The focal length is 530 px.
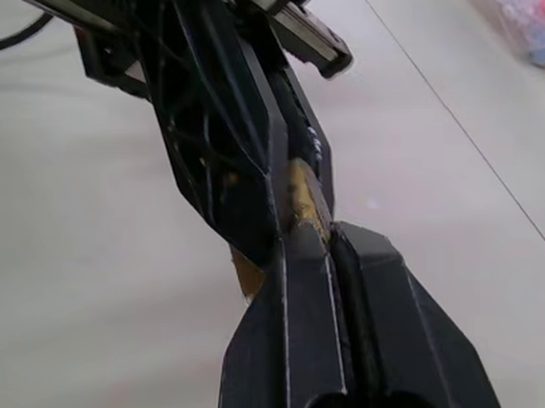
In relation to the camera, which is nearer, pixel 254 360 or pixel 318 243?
pixel 254 360

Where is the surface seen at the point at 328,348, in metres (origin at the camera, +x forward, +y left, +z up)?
(0.063, -0.007, -0.018)

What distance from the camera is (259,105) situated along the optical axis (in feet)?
0.33

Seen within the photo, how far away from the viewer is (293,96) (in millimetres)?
124

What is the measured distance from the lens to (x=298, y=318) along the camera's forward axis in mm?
66

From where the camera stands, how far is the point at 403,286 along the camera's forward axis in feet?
0.23

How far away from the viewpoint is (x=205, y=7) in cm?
11.2

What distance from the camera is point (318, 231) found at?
9.0cm

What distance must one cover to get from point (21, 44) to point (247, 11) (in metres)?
0.18

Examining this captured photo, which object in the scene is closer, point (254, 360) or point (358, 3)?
point (254, 360)

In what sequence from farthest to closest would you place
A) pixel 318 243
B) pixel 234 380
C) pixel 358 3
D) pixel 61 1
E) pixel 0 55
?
pixel 358 3 > pixel 0 55 > pixel 61 1 > pixel 318 243 > pixel 234 380

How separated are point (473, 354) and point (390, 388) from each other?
0.01 meters

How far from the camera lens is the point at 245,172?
0.329 feet

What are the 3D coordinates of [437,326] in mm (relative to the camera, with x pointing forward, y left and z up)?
(66, -21, -16)

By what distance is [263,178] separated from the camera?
0.318ft

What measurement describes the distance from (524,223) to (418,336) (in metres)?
0.24

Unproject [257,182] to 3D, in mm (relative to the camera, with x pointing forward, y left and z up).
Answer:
(98, 3, 4)

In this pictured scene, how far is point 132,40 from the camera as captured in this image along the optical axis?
0.13 metres

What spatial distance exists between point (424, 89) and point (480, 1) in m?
0.13

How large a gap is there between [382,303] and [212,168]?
5.0cm

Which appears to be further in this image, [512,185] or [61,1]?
[512,185]

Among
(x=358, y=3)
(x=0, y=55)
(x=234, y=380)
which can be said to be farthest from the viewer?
(x=358, y=3)
